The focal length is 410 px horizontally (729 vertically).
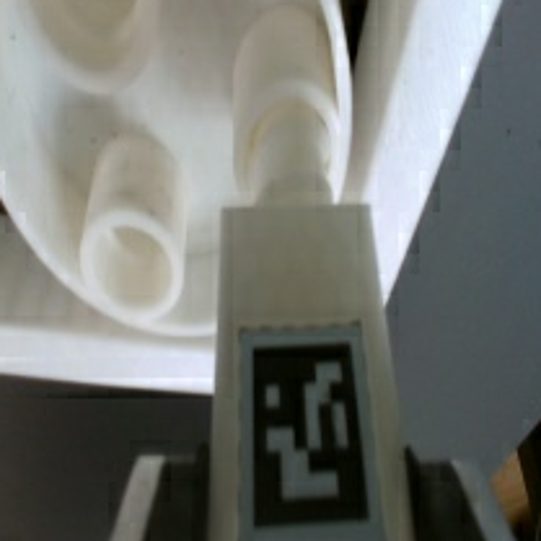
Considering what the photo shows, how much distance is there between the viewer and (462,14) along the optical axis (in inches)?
3.76

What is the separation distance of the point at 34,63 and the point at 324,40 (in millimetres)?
86

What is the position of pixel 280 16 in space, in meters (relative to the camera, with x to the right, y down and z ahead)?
(0.003, -0.042, 0.120)

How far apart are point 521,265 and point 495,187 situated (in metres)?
0.04

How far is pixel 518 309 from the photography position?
0.21m

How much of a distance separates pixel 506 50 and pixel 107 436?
0.23 metres

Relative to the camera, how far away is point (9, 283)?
160mm

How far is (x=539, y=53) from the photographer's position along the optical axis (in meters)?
0.14

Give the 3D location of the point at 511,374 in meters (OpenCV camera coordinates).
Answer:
(0.140, 0.034, 0.236)

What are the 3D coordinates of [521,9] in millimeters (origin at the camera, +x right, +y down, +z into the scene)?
(81, -48, 131)

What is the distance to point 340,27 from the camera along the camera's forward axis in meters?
0.11

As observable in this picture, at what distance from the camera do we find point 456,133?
0.505 feet

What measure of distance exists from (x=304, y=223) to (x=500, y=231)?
0.431 feet

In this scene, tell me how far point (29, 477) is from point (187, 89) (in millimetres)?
223

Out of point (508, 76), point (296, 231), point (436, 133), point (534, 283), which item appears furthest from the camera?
point (534, 283)

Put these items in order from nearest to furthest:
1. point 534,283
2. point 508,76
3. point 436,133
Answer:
point 436,133, point 508,76, point 534,283

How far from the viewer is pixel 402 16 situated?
0.10 m

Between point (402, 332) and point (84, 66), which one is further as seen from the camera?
point (402, 332)

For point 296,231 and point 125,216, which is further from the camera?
point 125,216

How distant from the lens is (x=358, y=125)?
4.97 inches

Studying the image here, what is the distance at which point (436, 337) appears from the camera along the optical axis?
216 mm

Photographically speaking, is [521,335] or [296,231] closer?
[296,231]

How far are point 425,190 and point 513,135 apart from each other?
0.06 m
